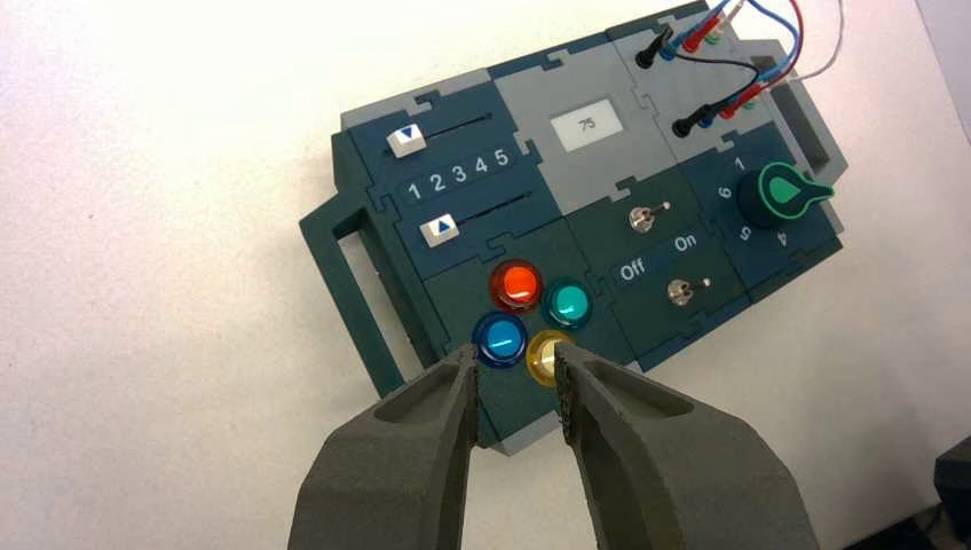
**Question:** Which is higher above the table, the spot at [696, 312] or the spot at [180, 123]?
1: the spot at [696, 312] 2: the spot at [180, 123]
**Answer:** 1: the spot at [696, 312]

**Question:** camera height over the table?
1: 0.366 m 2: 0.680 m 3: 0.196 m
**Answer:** 1: 0.366 m

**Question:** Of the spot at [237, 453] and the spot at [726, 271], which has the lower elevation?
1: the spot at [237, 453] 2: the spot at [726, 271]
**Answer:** 1: the spot at [237, 453]

